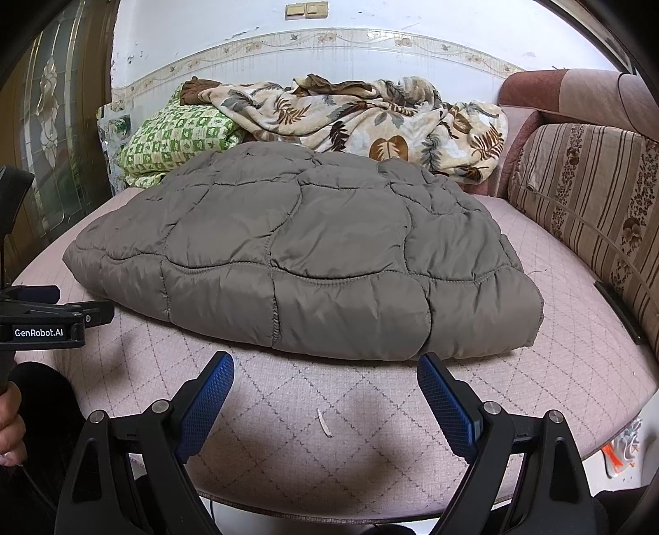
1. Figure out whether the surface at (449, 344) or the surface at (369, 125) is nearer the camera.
The surface at (449, 344).
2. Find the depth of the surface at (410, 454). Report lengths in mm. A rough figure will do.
129 mm.
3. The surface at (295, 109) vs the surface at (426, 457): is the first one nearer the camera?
Nope.
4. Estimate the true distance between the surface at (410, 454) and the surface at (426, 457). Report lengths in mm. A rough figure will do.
11 mm.
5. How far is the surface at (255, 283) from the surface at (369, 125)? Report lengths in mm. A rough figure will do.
652 mm.
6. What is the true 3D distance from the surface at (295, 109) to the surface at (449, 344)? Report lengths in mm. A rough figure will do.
791 mm.
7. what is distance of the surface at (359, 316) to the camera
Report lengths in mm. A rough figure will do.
149 mm.
